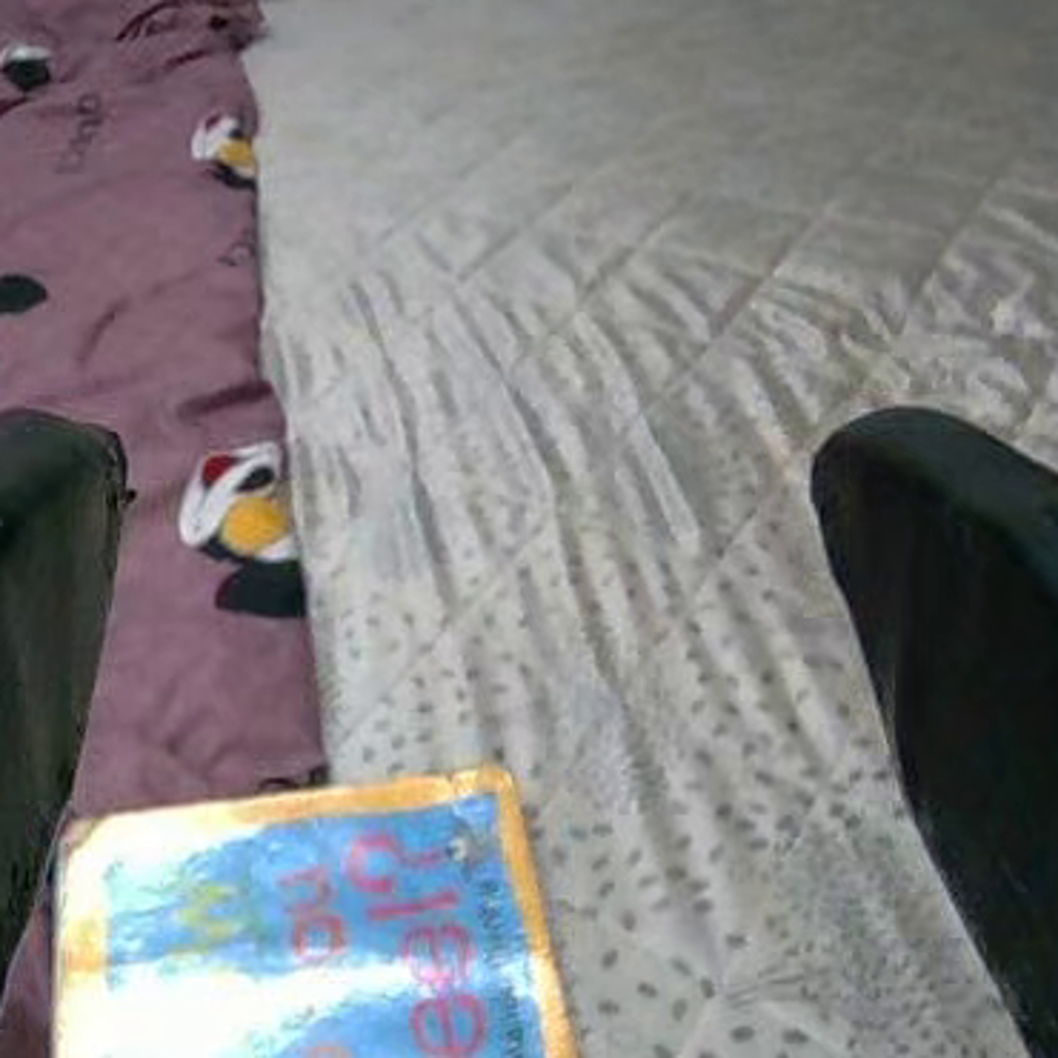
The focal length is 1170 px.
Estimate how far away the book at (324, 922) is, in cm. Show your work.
Real span ≈ 18.6 cm
Edge pixels: (55, 922), (544, 922)
Apparent span = 544 - 55 = 489 px
Distance from the camera = focal length * real span / apparent span = 1170 * 18.6 / 489 = 44.5 cm
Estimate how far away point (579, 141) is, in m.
1.013
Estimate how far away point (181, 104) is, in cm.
110.3
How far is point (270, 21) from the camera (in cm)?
134.7
